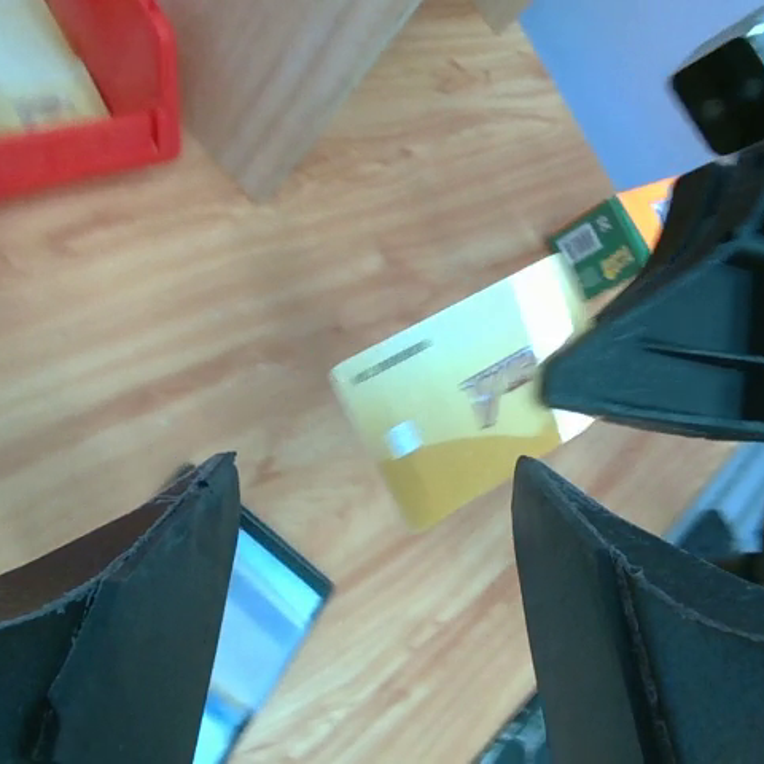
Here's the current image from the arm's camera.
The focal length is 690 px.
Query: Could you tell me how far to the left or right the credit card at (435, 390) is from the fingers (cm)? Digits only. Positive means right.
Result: 1.7
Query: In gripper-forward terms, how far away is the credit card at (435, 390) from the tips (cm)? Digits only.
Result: 4.5
